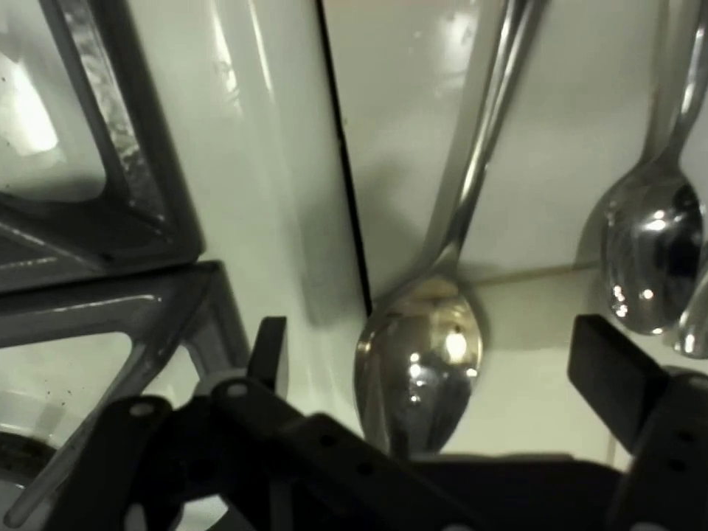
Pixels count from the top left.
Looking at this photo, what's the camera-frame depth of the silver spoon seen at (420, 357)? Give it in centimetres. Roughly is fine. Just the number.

16

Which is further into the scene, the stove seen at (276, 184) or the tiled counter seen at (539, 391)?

tiled counter

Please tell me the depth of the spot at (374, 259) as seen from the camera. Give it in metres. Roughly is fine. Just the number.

0.16

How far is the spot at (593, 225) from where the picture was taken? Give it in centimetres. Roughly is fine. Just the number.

16

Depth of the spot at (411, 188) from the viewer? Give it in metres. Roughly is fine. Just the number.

0.15

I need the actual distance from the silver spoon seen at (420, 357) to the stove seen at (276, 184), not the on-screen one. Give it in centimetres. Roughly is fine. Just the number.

7

